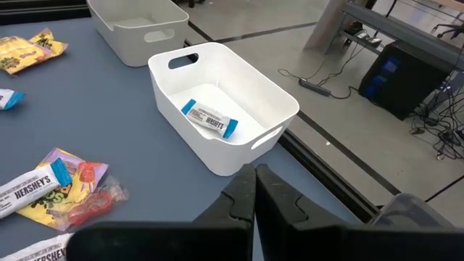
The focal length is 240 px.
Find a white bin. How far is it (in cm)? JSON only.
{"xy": [279, 98], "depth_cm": 34.3}
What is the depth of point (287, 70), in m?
2.185
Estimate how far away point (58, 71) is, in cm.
39.0
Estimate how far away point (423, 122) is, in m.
2.040
